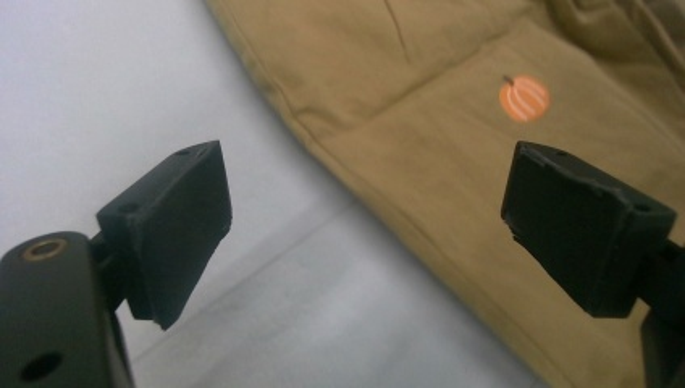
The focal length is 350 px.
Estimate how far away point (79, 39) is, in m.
0.164
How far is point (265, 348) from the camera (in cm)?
12.2
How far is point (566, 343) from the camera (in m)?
0.131
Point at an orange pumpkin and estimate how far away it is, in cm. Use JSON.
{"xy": [524, 97], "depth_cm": 17.1}
